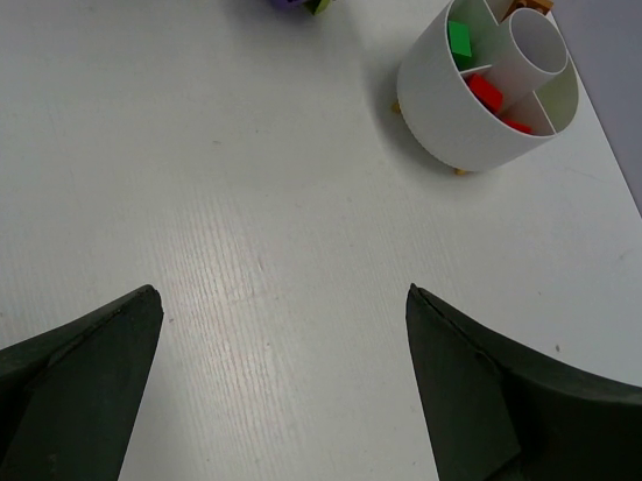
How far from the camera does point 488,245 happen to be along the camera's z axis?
1.485 ft

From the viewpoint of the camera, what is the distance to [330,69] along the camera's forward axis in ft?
1.417

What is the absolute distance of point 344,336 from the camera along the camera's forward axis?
0.363 meters

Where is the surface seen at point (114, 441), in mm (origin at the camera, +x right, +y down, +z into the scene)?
(-53, 51, 112)

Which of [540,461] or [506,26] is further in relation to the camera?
[506,26]

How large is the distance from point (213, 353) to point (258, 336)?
3.5cm

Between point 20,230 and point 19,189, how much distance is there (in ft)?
0.094

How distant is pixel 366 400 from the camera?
13.99 inches

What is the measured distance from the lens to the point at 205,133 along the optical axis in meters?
0.362

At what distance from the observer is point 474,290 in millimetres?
430

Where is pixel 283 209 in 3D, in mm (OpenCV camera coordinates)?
(-31, -25, 371)

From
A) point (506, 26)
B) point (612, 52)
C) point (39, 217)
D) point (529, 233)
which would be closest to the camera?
point (39, 217)

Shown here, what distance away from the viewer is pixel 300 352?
0.344m

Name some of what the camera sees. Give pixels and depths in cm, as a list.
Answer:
- orange lego [529,5]: 41.3 cm

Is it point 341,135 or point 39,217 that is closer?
point 39,217

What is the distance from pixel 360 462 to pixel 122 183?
271mm

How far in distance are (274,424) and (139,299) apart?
0.224 m

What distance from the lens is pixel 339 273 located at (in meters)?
0.376
